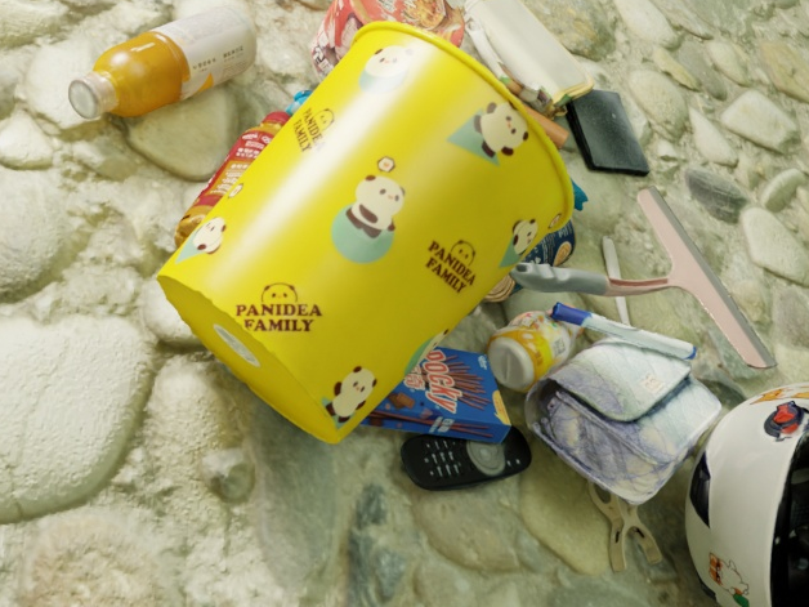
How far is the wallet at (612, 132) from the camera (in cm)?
140.5
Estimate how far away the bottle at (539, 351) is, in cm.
110.5
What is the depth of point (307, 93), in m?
1.171
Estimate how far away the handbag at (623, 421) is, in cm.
107.4
